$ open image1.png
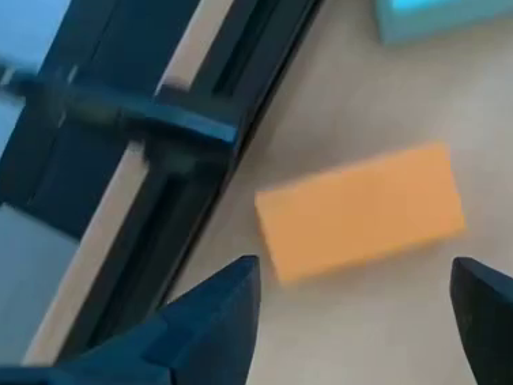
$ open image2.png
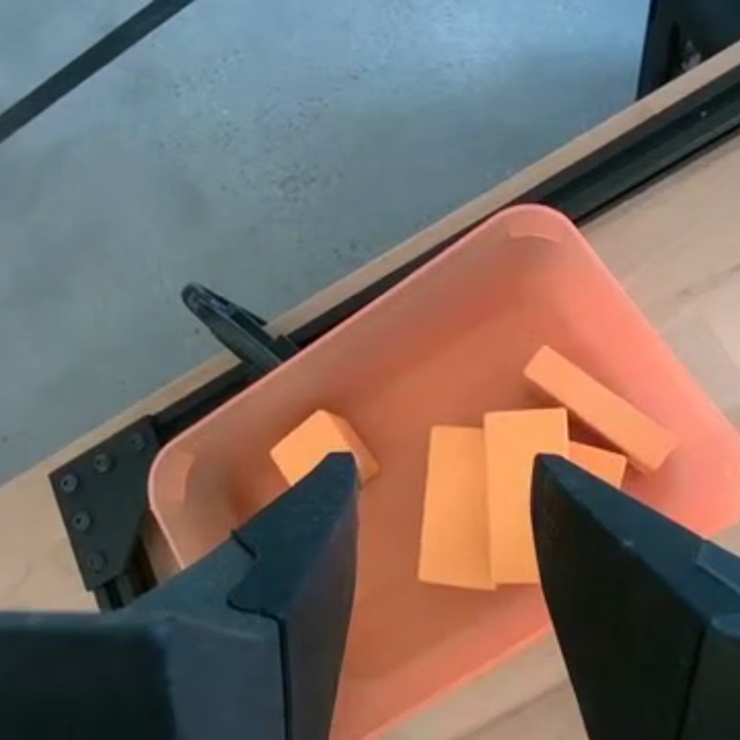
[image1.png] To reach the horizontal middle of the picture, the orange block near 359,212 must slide left.
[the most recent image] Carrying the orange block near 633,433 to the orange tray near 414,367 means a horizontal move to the left in the frame.
